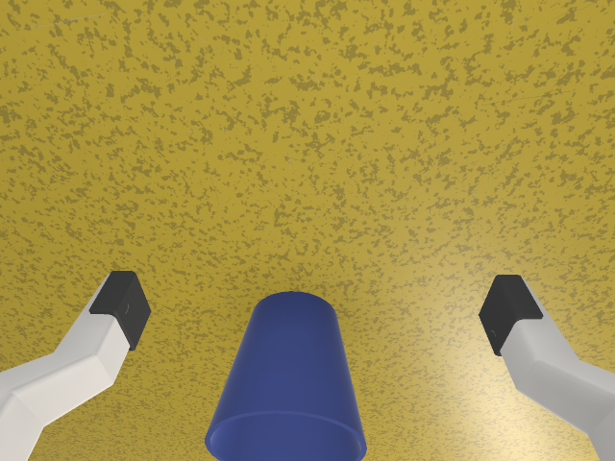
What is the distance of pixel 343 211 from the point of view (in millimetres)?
207

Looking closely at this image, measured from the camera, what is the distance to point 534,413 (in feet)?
1.123

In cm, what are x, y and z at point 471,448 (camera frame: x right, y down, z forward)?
(16.9, 22.5, 39.2)

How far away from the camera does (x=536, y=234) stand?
21.3 cm

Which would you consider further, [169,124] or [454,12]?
[169,124]

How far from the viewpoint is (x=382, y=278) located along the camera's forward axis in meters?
0.238

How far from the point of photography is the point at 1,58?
0.161 meters

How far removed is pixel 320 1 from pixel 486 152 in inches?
4.02

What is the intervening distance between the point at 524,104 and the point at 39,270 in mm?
289

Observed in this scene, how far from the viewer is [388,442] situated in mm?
390

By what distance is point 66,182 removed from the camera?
200 millimetres

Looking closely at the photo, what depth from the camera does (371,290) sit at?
0.246 metres

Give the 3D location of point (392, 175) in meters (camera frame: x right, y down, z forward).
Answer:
(0.043, -0.028, 0.192)

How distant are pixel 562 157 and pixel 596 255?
0.078 meters

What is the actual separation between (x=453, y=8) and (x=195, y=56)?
104 mm

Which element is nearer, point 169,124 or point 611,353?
point 169,124

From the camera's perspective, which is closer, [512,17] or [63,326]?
[512,17]

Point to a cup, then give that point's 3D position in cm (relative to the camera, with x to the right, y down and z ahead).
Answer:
(288, 379), at (-0.9, 7.4, 19.0)
